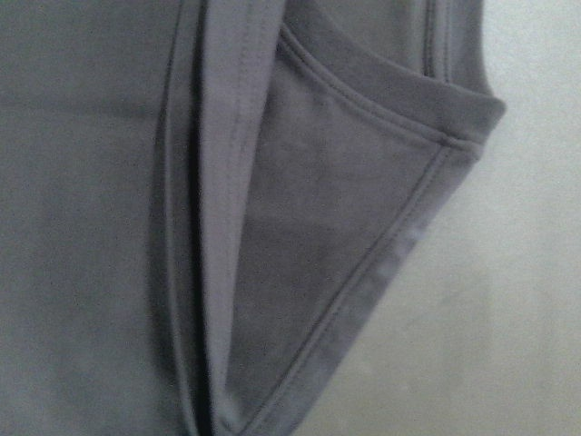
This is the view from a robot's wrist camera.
Seen from the camera, point (x=341, y=79) lies at a depth of sixteen centimetres.
The distance between the camera and point (x=527, y=309) comes out to sixteen centimetres.
Point (x=108, y=258) sits fifteen centimetres from the camera.
